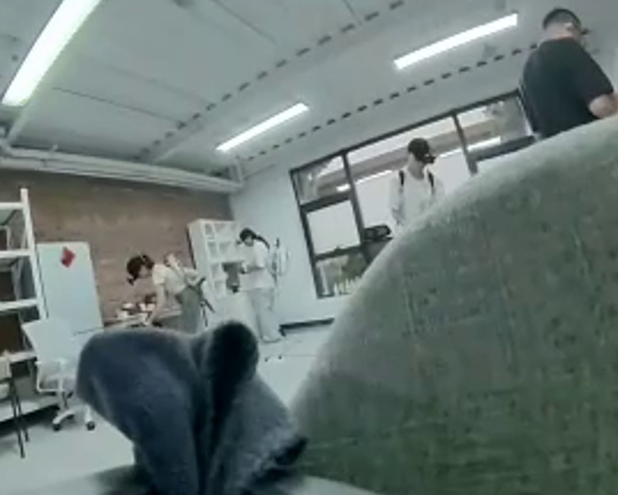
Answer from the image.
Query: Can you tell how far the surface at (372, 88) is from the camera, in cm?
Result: Maybe 452.8 centimeters.
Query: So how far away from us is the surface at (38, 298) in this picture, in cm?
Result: Its depth is about 220.6 centimeters.
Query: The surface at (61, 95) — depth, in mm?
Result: About 2594 millimeters.
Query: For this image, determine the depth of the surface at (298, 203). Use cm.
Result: Looks like 549.0 centimeters.
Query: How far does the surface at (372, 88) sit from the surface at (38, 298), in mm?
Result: I'd say 4514 millimeters.
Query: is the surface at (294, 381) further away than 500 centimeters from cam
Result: No.
